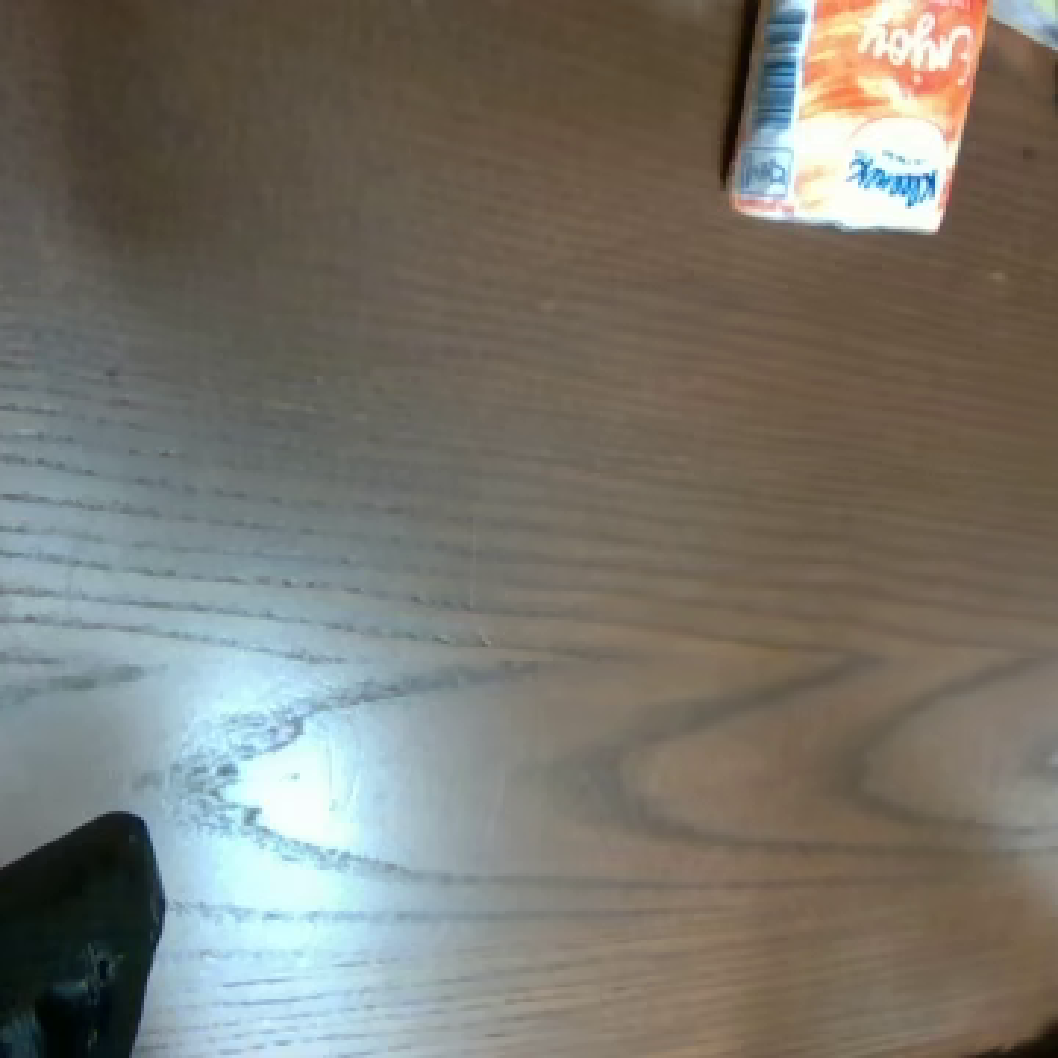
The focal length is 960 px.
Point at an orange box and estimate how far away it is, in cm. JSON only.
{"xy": [865, 63], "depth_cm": 22.0}
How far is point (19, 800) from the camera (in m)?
0.229
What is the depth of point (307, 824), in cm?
26.3
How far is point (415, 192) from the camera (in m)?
0.222
